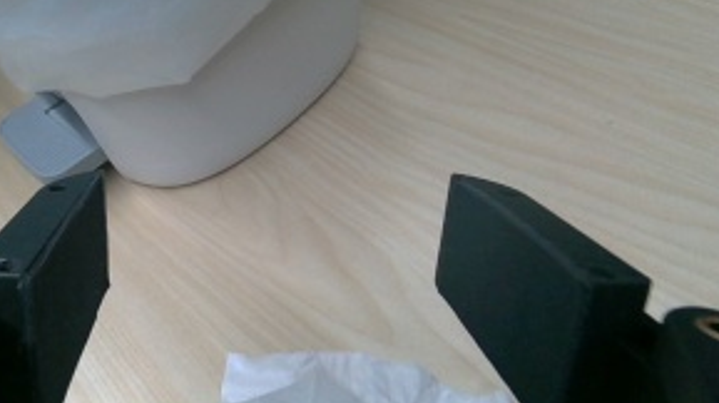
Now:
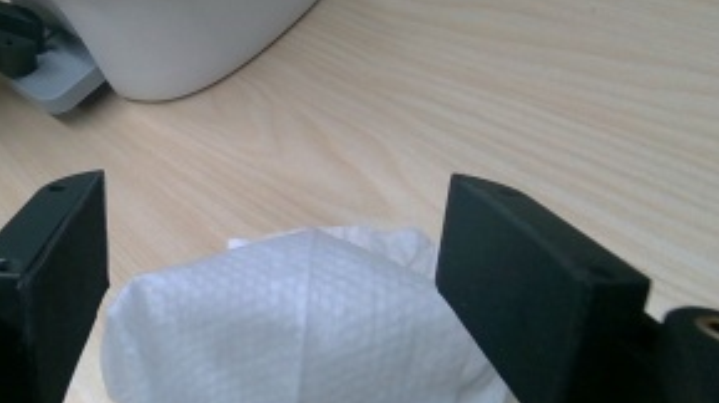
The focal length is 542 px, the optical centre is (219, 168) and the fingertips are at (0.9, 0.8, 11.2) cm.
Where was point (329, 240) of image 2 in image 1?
[330, 391]
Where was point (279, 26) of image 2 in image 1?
[290, 113]
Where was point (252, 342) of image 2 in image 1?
out of view
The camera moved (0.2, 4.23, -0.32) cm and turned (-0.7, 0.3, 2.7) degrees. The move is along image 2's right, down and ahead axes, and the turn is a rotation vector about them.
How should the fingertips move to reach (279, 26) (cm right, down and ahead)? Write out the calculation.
Same point in image 1: (290, 113)
Lens distortion: small
With the camera's turn undone = (290, 113) rotated by (0.7, -0.3, -2.7) degrees = (284, 103)
Disparity in y = 103 - 26 = 77 px
Pixels from centre = 103 - 168 = -65 px
Depth = (focal length * move down - pixels from centre * move ahead) / disparity = (542 * 4.23 - (-65) * (-0.32)) / 77 = (2292.66 - 20.8) / 77 = 2271.86 / 77 = 29.5 cm
Right of the camera = (x - centre x) * depth / focal length = (279 - 219) * 29.5 / 542 = 3.3 cm
Down from the camera = (y - centre y) * depth / focal length = (26 - 168) * 29.5 / 542 = -7.7 cm
From the fingertips = (right, down, depth) - fingertips = (3.3, -7.7, 29.5) - (0.9, 0.8, 11.2) = (2.4, -8.5, 18.3) cm
Between the fingers? no
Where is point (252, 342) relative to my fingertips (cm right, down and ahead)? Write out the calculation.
Same point in image 1: out of view, so can't triangulate
Estimated depth ~ 14.4 cm
Right of the camera = (x - centre x) * depth / focal length = (252 - 219) * 14.4 / 542 = 0.9 cm
Down from the camera = (y - centre y) * depth / focal length = (342 - 168) * 14.4 / 542 = 4.6 cm
From the fingertips = (right, down, depth) - fingertips = (0.9, 4.6, 14.4) - (0.9, 0.8, 11.2) = (0.0, 3.8, 3.2) cm
Between the fingers? no
